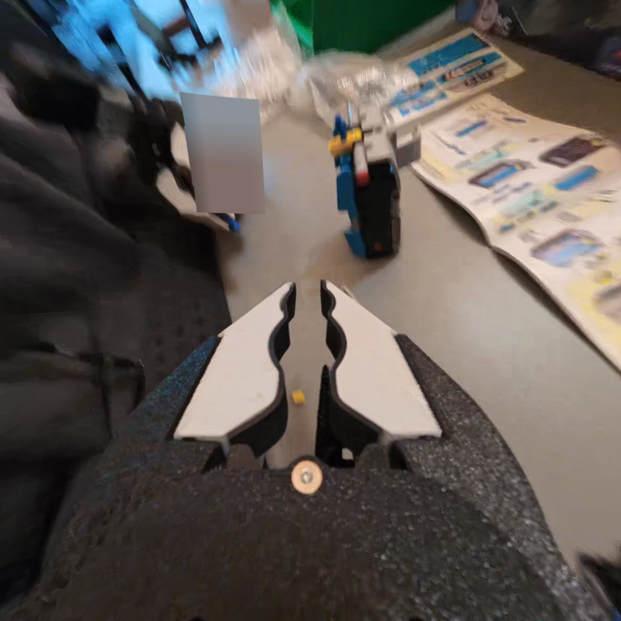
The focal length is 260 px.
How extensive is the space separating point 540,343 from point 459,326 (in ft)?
0.183

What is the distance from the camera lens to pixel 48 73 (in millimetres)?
188

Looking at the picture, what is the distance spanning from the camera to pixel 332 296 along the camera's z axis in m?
0.117

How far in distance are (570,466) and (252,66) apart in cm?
59.8

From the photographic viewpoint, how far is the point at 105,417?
27.9 cm

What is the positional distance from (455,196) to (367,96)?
19.0cm

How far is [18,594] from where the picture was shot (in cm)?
22.5

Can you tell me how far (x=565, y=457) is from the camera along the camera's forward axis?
17.1 cm

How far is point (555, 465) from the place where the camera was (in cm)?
17.1

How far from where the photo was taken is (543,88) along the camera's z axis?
29.3 cm

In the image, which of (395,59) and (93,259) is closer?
(93,259)

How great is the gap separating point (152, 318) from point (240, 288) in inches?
3.94

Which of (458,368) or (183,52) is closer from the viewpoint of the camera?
(458,368)

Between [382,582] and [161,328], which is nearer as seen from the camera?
[382,582]

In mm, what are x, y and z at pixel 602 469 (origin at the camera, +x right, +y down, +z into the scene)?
(184, 100, 164)

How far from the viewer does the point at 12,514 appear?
0.212 meters

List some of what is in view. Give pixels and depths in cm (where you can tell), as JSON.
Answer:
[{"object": "yellow stud", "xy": [298, 396], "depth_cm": 22.3}, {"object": "blue pin", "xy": [235, 223]}]

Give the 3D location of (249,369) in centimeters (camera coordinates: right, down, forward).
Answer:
(-1.9, 1.8, 8.1)
